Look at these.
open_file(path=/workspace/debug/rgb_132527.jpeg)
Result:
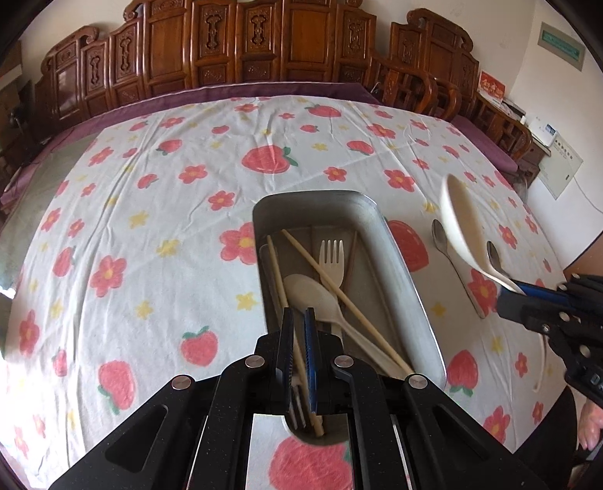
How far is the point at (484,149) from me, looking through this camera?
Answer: 782 millimetres
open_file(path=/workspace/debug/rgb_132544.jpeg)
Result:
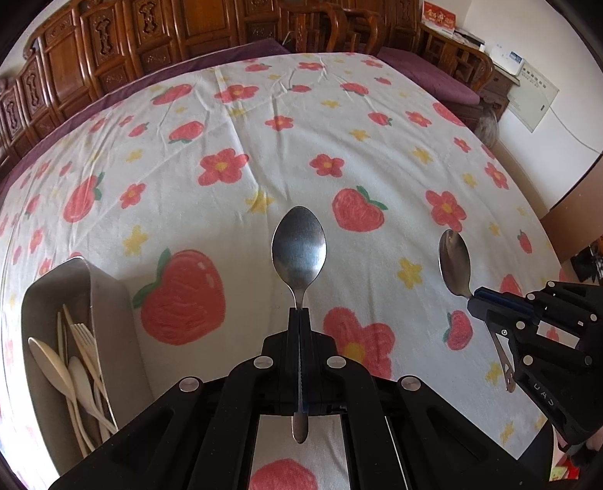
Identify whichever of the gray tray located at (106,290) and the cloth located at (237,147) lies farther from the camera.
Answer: The cloth
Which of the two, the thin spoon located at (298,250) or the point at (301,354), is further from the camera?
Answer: The thin spoon located at (298,250)
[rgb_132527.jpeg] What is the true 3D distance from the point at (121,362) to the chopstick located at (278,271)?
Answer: 183 millimetres
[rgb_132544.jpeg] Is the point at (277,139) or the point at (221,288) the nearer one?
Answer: The point at (221,288)
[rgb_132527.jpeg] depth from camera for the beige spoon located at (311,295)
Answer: 205 millimetres
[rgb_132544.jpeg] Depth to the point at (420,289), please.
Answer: 179 millimetres
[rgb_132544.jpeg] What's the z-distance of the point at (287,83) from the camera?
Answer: 330 millimetres
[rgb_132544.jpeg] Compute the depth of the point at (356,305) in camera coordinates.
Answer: 171 millimetres
